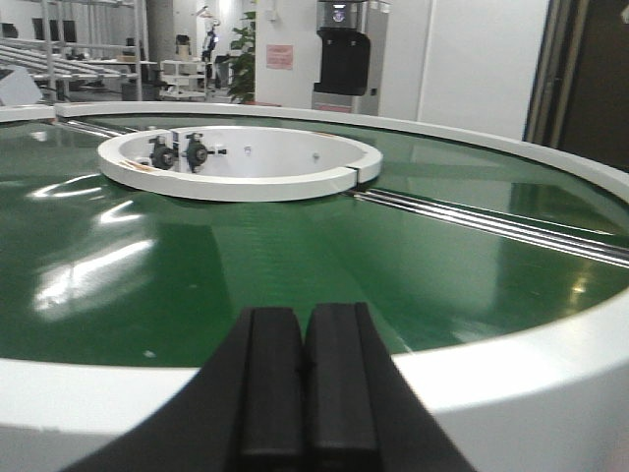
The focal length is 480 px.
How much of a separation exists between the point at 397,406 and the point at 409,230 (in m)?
0.654

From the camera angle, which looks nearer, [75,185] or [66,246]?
[66,246]

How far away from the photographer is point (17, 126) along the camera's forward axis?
1302mm

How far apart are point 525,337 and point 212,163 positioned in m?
1.021

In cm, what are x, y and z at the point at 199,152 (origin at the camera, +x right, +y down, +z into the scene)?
(-27.2, -15.5, 121.9)

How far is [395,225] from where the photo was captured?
0.746 m

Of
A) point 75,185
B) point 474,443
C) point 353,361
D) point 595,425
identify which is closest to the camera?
point 353,361

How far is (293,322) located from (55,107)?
5.213ft

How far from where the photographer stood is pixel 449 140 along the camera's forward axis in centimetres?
156.5

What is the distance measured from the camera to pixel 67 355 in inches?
15.08

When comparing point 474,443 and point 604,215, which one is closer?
point 474,443

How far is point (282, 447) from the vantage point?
78mm

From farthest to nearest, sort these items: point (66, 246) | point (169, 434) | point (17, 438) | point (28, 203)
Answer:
point (28, 203)
point (66, 246)
point (17, 438)
point (169, 434)

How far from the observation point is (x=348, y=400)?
8.7 centimetres

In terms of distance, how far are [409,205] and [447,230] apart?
13.4cm

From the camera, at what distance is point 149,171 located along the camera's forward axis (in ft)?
2.661

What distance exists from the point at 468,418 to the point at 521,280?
31.1 centimetres

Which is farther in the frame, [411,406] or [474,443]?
[474,443]

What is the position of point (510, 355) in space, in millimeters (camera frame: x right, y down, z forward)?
(148, 103, 355)

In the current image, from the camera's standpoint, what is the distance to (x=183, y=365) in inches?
15.09

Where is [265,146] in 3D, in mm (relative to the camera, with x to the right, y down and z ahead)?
(-112, -186, 1315)

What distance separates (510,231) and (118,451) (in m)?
0.757

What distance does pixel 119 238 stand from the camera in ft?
2.047
